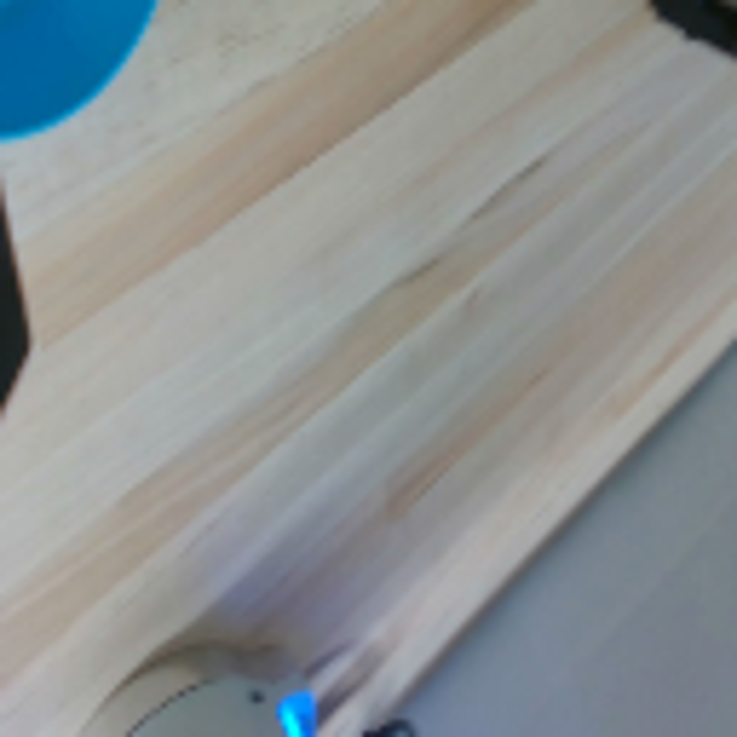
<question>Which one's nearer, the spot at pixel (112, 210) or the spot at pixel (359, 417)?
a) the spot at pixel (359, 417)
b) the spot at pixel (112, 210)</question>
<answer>b)</answer>
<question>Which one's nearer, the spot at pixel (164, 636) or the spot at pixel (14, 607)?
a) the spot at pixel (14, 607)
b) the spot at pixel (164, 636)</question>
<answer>a)</answer>
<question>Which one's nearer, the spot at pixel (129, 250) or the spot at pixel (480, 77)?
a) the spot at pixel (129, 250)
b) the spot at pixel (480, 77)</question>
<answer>a)</answer>
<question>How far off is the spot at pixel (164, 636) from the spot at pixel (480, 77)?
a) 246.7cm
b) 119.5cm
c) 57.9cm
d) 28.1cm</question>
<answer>d)</answer>
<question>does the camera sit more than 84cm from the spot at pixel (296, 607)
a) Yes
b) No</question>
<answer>b)</answer>
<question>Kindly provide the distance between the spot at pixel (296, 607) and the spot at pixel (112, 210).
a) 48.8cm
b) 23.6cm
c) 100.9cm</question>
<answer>b)</answer>
